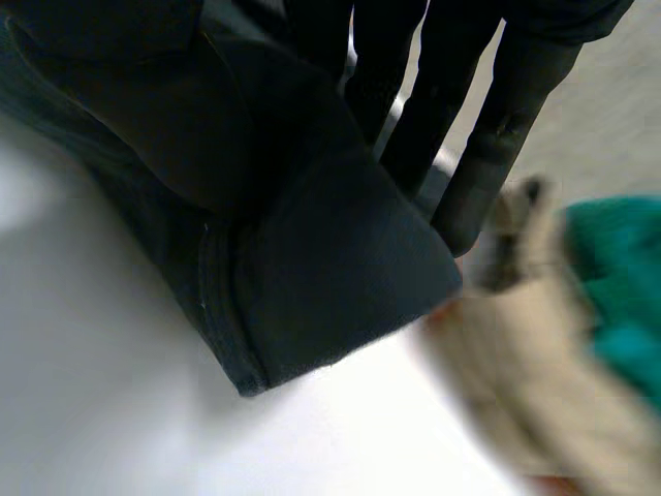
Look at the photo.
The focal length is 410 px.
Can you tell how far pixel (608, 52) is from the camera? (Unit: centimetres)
52.2
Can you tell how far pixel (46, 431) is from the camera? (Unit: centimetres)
11.2
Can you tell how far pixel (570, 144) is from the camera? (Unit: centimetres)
57.8
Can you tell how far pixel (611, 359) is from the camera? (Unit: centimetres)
20.3
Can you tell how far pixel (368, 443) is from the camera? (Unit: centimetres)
19.0
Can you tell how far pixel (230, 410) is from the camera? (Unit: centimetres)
15.2
